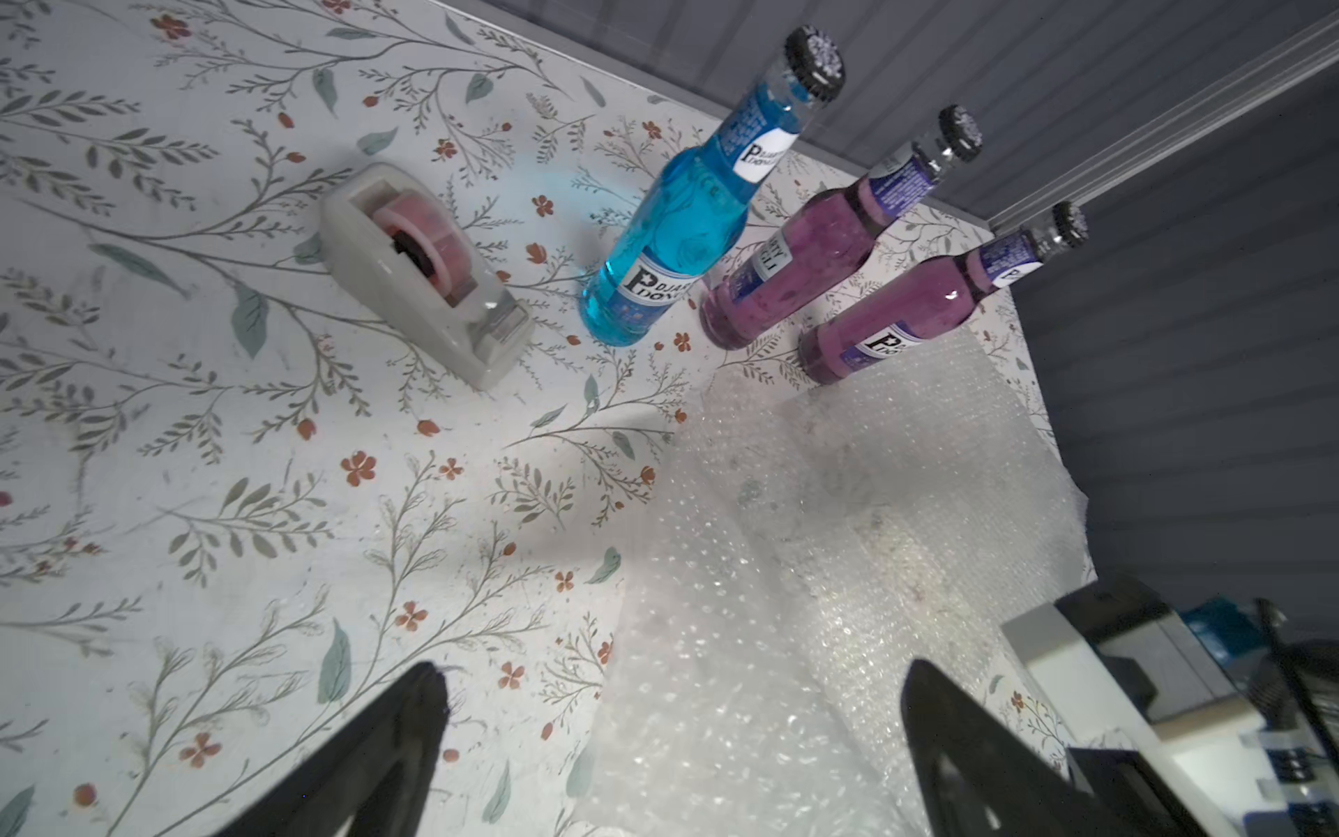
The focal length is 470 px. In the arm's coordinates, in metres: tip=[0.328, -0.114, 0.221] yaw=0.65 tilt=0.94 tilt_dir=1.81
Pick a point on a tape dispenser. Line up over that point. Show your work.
Tape dispenser: at (427, 275)
Going straight down, the gripper lands at: (496, 636)
Offset right in the image ~ -0.065 m
Offset up in the image ~ 0.174 m
Image right, in the arm's axes = (cos(yaw), sin(yaw)) = (cos(0.65), sin(0.65)) = (0.796, 0.605)
Image up, in the arm's axes = (-sin(yaw), cos(yaw)) = (-0.605, 0.796)
Move = offset right * image right + offset up * image up = -0.065 * (0.796, 0.605) + 0.174 * (-0.605, 0.796) = (-0.157, 0.099) m
Target = tip + move = (0.328, -0.114) + (-0.157, 0.099) = (0.171, -0.015) m
Distance to move = sqrt((-0.157)**2 + 0.099**2) = 0.186 m
Lined up to begin with (within 0.02 m)? 0.186 >= 0.02, so no
